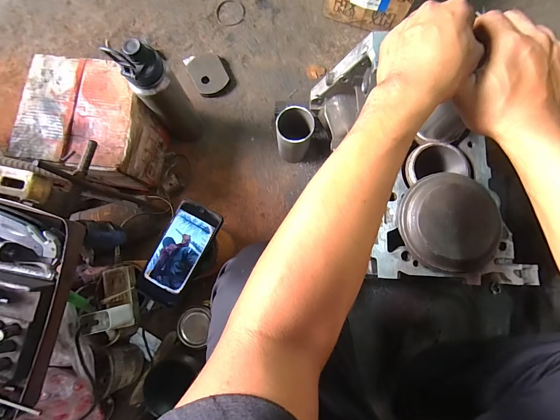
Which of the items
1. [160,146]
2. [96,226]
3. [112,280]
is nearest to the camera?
[96,226]

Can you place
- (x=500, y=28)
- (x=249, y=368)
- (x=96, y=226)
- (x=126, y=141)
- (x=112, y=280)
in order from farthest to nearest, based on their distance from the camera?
(x=126, y=141) → (x=112, y=280) → (x=96, y=226) → (x=500, y=28) → (x=249, y=368)

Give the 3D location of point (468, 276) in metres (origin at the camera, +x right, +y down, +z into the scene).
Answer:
(0.250, 0.089, 0.372)

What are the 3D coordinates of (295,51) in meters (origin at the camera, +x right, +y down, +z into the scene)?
(0.042, -0.415, 0.735)

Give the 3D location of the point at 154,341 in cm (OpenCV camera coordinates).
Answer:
(-27.7, 29.0, 62.0)

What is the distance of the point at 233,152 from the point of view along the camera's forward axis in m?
0.696

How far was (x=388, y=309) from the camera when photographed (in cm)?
62.6

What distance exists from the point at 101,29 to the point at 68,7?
0.118m

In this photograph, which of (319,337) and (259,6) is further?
(259,6)

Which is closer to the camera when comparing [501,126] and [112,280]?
[501,126]

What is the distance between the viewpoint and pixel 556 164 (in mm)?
234

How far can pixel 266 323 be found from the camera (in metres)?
0.181

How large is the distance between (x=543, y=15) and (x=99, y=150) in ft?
3.779

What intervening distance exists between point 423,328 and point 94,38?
1.071m

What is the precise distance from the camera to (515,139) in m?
0.259

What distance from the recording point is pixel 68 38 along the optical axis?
0.747m

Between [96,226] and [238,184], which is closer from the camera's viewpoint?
[96,226]

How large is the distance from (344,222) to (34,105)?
64.8cm

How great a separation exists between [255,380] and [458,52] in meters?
0.291

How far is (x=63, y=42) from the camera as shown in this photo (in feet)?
2.439

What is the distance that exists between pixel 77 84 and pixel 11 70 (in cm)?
38.2

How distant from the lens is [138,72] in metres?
0.455

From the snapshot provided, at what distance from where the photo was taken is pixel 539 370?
0.981ft
